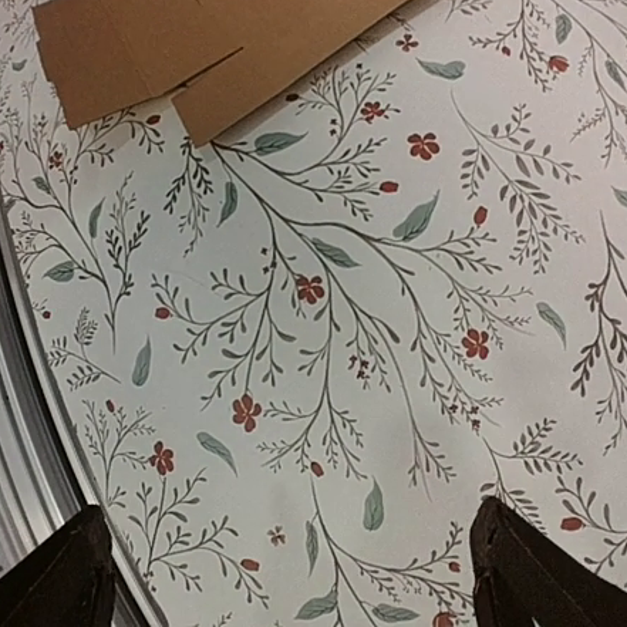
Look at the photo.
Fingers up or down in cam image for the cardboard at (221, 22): Up.
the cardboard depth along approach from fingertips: 11.4in.
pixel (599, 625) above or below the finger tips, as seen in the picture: Below.
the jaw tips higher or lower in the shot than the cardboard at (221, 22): Lower.
